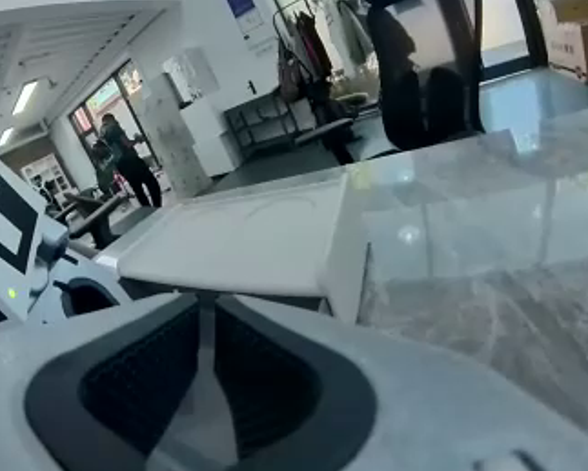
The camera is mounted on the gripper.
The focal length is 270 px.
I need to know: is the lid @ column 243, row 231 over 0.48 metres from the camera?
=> No.
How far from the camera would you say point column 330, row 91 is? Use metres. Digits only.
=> 2.83
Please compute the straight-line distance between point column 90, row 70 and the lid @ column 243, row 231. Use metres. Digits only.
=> 5.19
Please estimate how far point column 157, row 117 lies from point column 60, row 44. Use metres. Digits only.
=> 1.76
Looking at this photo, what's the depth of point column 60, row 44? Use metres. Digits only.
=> 2.13
